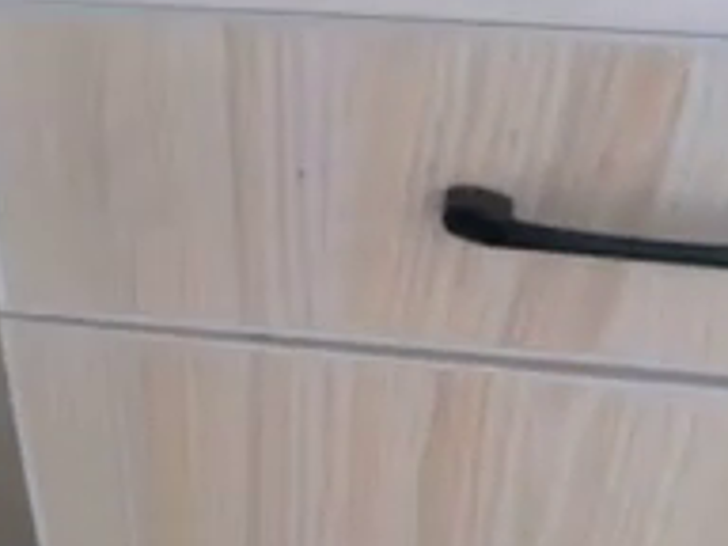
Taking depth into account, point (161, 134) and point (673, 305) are 18.0 cm apart.
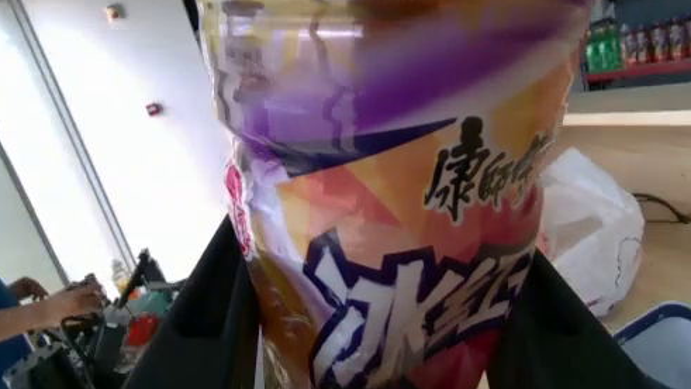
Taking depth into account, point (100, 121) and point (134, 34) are 65.3 cm apart.
